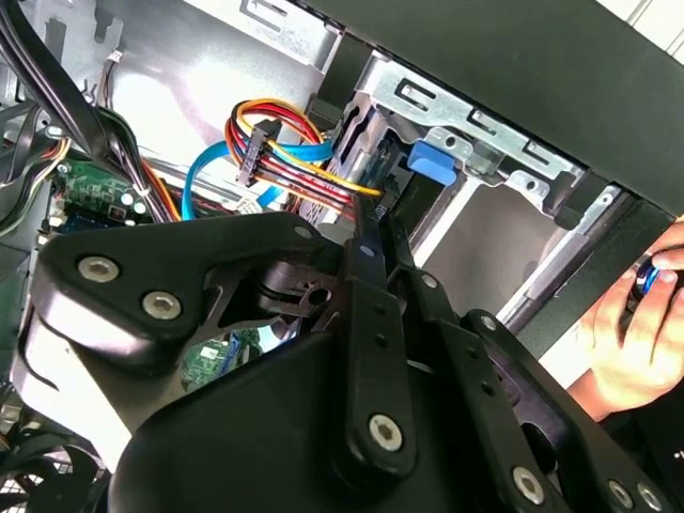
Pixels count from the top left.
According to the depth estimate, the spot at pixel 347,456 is 6.1 cm from the camera.
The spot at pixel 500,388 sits 8.6 cm from the camera.
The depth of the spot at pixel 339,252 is 12.1 cm.
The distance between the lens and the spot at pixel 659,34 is 28.1 cm.
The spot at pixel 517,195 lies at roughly 21.9 cm from the camera.
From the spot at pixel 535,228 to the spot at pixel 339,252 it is 11.8 cm.
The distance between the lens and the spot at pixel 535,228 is 19.6 cm.
